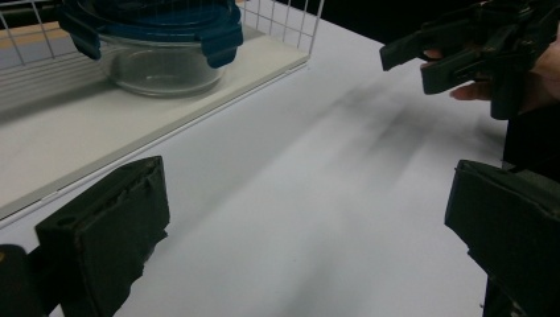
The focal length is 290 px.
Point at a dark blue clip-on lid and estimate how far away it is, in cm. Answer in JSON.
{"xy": [161, 21], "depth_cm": 23.2}
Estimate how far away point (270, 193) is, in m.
0.229
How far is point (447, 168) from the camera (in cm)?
29.0
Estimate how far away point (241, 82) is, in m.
0.315
